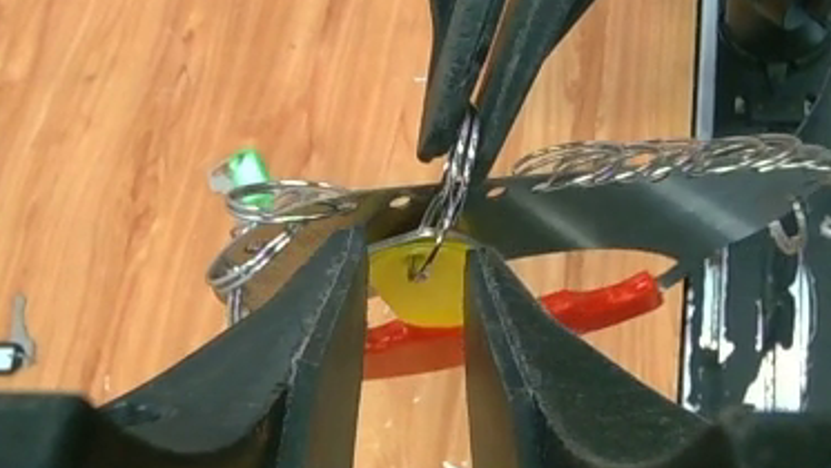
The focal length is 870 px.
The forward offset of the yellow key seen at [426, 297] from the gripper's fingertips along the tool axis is 0.4 inches.
